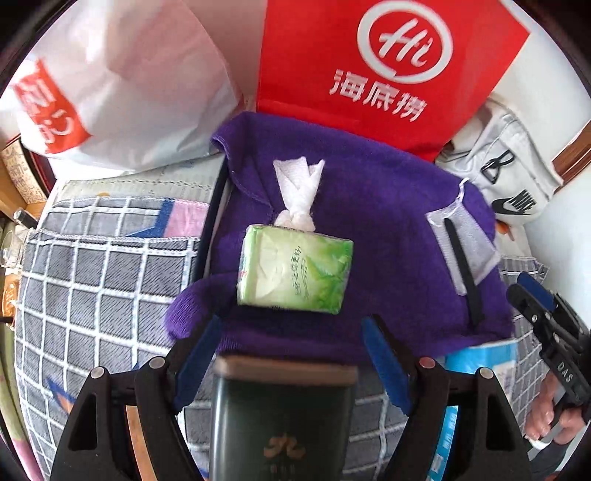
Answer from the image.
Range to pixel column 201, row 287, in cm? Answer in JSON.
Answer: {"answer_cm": 13.3}
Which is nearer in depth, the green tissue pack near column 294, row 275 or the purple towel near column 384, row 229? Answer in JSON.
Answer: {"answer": "green tissue pack"}
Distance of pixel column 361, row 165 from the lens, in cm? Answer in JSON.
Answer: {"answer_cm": 22.4}
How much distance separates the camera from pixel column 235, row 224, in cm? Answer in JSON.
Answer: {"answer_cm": 17.6}
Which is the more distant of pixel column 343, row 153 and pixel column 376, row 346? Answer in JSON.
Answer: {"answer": "pixel column 343, row 153"}
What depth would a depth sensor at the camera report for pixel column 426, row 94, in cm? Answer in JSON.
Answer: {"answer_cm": 14.6}
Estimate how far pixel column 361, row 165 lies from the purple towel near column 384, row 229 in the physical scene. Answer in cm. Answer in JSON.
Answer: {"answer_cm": 7.5}
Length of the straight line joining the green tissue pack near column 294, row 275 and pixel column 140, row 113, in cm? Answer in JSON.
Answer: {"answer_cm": 16.2}
